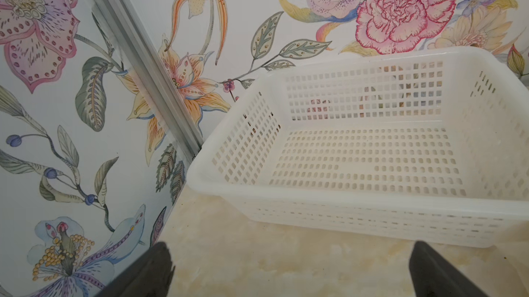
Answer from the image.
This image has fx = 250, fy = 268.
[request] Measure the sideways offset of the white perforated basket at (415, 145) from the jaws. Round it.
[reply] Right 18 cm.
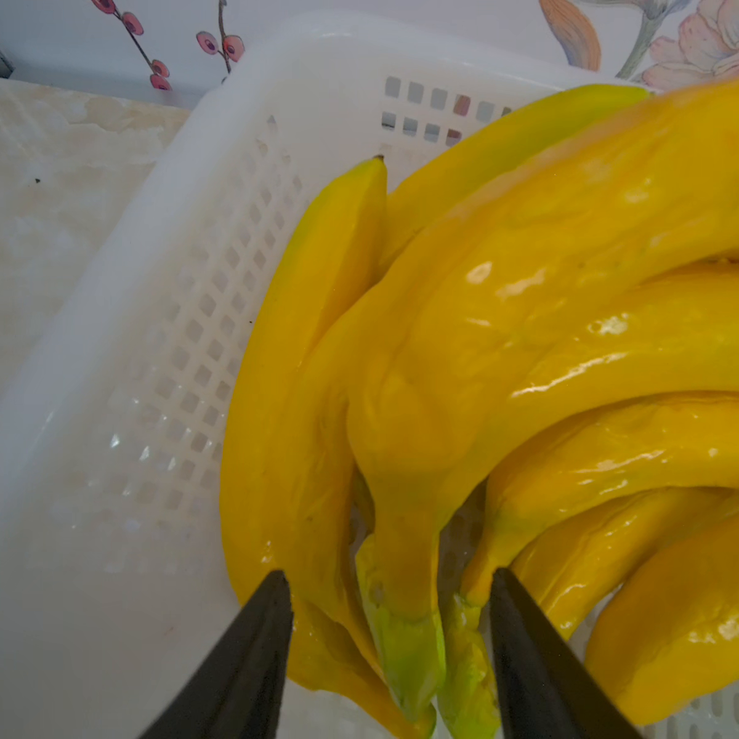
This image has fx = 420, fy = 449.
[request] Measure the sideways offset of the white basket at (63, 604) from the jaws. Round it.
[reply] Left 9 cm.
